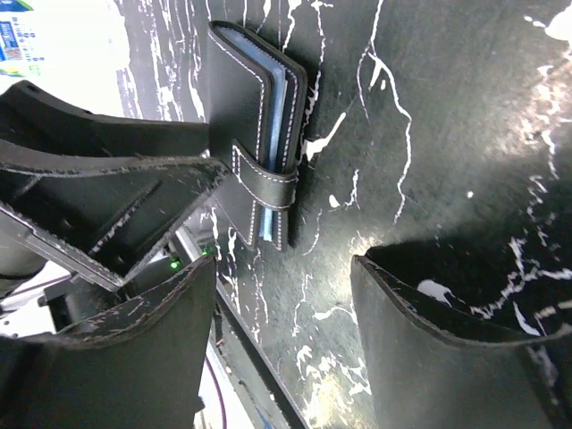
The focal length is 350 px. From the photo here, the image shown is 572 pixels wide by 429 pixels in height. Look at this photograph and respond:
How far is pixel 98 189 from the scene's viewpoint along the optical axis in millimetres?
163

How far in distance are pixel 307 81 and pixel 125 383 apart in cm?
12.3

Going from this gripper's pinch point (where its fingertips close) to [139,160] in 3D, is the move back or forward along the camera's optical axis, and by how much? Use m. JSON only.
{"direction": "forward", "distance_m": 0.021}

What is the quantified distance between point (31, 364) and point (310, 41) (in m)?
0.13

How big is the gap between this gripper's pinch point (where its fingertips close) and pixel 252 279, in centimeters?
12.9

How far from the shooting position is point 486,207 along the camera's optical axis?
0.10 meters

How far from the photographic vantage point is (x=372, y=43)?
0.366 feet

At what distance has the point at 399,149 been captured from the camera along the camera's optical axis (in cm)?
11.5

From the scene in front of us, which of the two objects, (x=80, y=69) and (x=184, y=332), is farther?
(x=80, y=69)

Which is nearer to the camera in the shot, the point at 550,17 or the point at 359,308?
the point at 550,17

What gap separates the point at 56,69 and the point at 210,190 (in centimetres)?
32.7

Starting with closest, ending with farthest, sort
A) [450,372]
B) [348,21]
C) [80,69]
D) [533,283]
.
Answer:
1. [450,372]
2. [533,283]
3. [348,21]
4. [80,69]

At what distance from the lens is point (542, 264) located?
8.8cm

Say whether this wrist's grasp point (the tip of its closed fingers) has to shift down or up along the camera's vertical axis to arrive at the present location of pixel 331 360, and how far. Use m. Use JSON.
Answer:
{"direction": "down", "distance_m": 0.063}

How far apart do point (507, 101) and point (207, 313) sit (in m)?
0.11

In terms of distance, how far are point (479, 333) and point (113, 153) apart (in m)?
0.23

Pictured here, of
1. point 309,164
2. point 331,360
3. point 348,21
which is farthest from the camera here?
point 331,360

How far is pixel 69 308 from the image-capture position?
363 mm

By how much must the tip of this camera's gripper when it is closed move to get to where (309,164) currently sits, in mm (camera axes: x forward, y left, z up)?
(11, -11, 44)

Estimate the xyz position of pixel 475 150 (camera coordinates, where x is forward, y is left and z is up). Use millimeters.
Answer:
(94, -50, 18)

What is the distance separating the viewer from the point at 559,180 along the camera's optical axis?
3.12 inches

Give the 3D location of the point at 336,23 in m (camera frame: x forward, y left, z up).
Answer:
(0.122, -0.016, 0.068)

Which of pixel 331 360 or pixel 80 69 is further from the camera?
pixel 80 69

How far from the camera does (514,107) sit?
82mm

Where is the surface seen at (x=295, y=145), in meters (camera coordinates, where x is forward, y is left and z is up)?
(0.157, -0.003, 0.033)

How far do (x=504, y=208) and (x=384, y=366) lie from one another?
0.06 meters

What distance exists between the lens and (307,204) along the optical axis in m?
0.17
